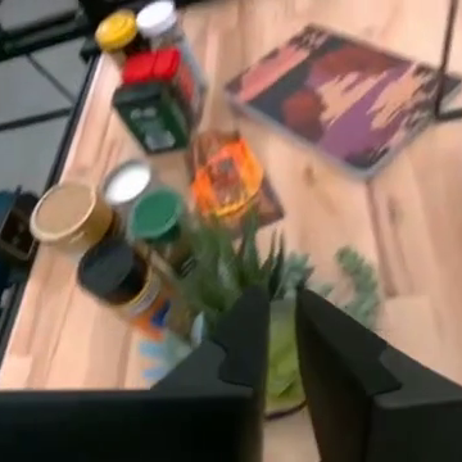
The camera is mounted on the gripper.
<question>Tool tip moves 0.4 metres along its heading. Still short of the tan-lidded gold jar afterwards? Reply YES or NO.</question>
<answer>NO.</answer>
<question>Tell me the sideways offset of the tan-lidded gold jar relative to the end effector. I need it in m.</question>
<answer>Left: 0.14 metres.</answer>
